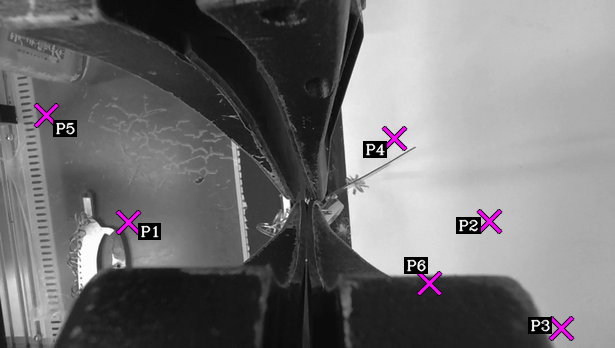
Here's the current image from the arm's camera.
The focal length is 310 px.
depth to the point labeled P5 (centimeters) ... 50.8
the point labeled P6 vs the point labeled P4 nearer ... point labeled P6
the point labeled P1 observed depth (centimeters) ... 49.9
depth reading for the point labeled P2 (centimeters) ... 42.2
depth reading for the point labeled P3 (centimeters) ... 41.8
